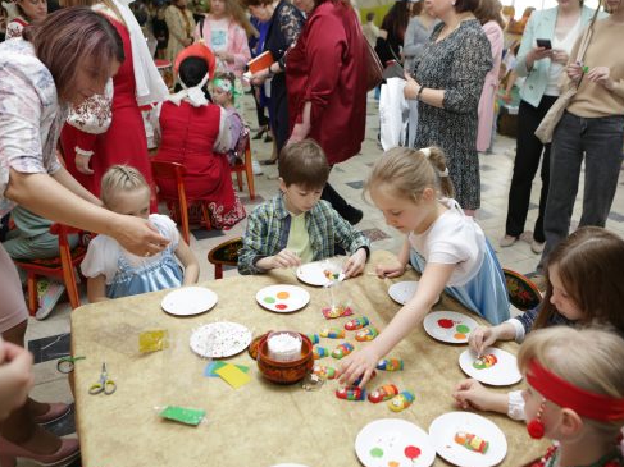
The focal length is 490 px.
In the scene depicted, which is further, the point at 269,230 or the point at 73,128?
the point at 73,128

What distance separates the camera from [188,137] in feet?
12.5

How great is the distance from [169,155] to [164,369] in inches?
110

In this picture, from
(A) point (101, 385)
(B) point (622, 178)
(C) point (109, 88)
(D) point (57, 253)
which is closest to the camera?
(A) point (101, 385)

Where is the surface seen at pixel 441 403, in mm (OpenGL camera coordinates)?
(321, -423, -1193)

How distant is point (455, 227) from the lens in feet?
5.10

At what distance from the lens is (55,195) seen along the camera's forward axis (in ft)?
4.28

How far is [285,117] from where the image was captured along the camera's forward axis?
367cm

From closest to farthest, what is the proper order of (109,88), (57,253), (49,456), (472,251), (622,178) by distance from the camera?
(472,251) < (49,456) < (109,88) < (57,253) < (622,178)

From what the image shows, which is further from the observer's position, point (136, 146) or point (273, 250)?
point (136, 146)

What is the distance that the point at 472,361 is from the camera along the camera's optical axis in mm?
1324

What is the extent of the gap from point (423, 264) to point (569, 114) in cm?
156

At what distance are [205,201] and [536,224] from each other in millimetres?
2624

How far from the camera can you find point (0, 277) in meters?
1.61

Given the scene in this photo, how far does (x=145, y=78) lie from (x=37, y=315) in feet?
4.81

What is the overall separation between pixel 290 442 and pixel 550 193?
8.20 feet

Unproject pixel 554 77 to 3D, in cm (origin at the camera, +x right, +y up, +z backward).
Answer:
(154, 99, -305)

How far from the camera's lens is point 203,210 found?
4.05m

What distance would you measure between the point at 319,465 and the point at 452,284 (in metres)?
0.82

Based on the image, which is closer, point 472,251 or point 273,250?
point 472,251

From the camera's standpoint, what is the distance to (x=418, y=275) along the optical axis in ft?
5.94

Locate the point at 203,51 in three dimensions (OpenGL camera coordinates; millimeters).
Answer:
(-891, 1495, -4101)

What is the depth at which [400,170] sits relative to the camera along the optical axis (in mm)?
1542
